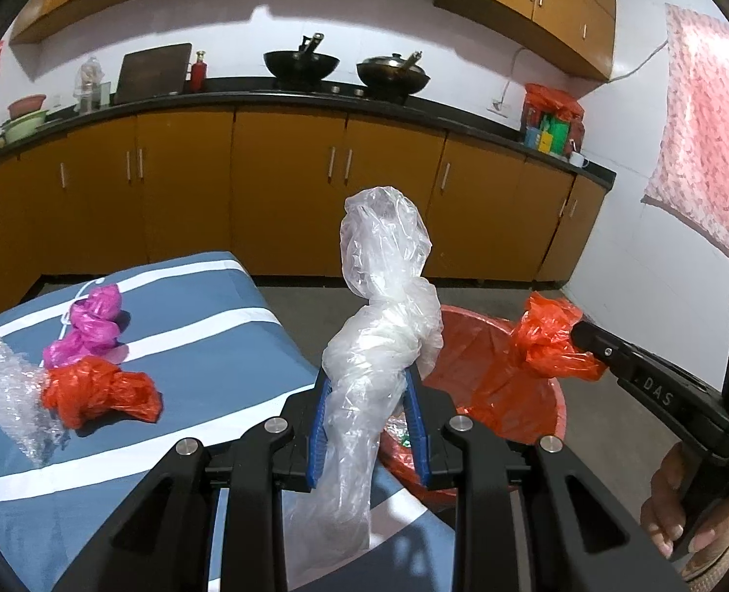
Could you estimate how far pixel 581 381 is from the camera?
103.0 cm

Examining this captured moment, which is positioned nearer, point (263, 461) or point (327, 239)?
point (263, 461)

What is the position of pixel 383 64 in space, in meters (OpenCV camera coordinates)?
(0.071, -0.926, 0.935)

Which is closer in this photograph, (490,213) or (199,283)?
(199,283)

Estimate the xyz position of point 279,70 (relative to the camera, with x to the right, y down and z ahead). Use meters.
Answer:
(-0.337, -0.877, 0.895)

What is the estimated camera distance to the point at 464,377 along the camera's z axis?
45.8 centimetres

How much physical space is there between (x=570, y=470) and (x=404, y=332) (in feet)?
0.257

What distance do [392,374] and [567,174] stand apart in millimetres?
1586

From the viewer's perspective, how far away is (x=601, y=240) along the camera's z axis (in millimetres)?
1356

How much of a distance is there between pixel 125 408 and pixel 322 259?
1040 millimetres

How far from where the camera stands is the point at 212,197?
92.7cm

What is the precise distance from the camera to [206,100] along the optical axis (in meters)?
0.713

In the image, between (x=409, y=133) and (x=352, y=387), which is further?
(x=409, y=133)

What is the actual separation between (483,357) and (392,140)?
2.743 ft

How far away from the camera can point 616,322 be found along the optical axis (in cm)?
127.2

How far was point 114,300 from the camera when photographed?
0.826 feet

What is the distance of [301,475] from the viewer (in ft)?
0.203

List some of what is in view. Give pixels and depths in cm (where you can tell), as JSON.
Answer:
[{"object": "orange bag", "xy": [98, 392]}, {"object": "clear plastic bag", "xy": [383, 287]}, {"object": "pink bag", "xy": [91, 324]}, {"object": "basin", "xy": [556, 404], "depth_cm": 29.7}]
